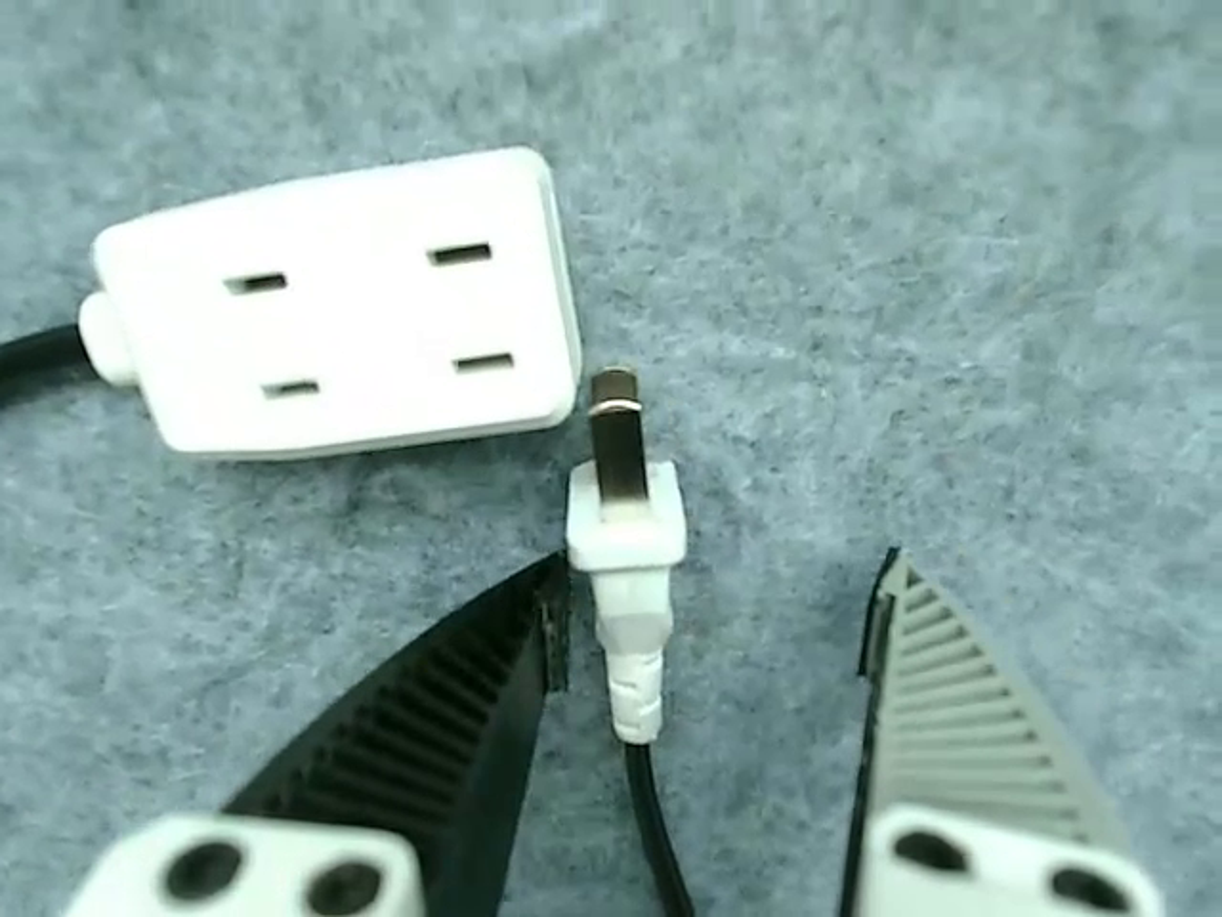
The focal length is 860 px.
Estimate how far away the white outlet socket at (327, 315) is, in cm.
10.0
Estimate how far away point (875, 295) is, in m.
0.13
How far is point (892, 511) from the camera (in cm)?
13.6
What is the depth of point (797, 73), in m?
0.12
